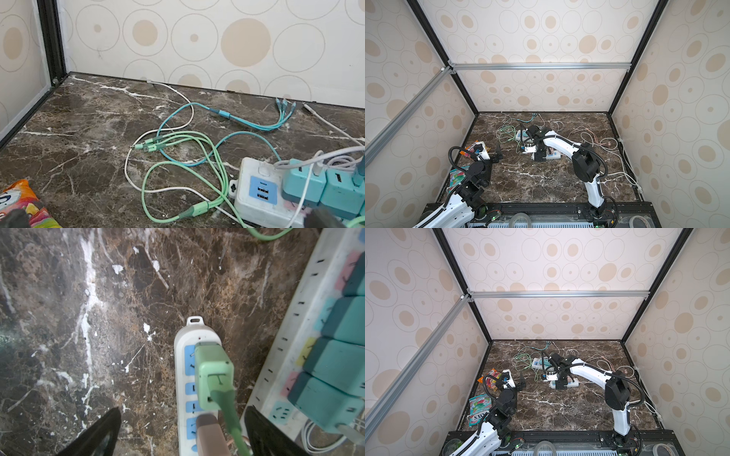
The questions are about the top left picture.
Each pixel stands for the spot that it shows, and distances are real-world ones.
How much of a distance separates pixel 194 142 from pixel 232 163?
0.07 meters

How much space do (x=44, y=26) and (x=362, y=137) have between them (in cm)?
67.4

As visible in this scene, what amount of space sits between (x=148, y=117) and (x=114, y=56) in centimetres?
20.0

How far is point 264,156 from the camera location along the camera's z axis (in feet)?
1.56

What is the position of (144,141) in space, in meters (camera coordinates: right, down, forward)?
(-0.064, 0.039, 0.466)

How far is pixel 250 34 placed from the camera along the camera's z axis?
0.59m

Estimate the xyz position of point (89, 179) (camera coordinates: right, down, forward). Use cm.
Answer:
(-13.5, 8.6, 41.0)

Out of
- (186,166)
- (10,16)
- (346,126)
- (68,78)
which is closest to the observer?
(186,166)

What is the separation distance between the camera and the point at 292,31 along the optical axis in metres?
0.57

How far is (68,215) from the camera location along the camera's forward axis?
14.44 inches

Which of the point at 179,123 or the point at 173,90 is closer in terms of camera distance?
the point at 179,123

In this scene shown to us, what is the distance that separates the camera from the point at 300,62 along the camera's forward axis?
0.61m

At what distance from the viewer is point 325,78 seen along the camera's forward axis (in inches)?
24.68

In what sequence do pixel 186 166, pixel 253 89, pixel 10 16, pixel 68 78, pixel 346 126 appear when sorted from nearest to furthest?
pixel 186 166
pixel 10 16
pixel 346 126
pixel 68 78
pixel 253 89

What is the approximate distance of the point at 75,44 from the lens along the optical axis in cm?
63.0

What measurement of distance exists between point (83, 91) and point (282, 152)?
400 mm

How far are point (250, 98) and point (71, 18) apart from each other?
1.417 ft

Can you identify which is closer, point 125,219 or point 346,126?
point 125,219

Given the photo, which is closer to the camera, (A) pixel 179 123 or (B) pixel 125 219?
(B) pixel 125 219

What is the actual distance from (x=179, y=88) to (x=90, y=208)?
1.016 feet

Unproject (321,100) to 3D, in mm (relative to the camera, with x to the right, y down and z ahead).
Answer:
(315, -35, 654)

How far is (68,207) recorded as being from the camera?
37.5cm

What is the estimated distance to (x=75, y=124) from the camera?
494 mm
